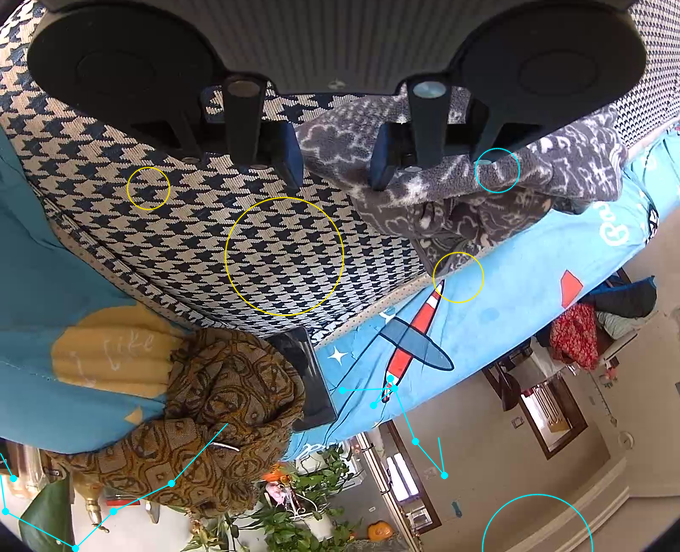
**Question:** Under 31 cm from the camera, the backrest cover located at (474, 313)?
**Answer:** no

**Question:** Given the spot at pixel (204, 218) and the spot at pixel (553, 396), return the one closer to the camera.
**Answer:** the spot at pixel (204, 218)

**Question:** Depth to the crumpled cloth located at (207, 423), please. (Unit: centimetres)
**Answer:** approximately 22.8 cm

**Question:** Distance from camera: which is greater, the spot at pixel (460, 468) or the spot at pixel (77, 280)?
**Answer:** the spot at pixel (460, 468)

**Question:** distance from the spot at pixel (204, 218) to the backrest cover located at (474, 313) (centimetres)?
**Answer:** approximately 42.0 cm

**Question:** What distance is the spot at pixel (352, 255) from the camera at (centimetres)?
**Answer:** approximately 36.5 cm

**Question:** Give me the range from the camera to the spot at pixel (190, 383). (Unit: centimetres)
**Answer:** approximately 24.3 cm

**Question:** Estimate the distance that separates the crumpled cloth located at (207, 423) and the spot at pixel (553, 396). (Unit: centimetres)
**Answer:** approximately 496.0 cm

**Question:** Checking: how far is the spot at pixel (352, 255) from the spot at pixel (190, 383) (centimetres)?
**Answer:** approximately 22.2 cm

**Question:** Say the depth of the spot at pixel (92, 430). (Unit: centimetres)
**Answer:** approximately 15.2 cm

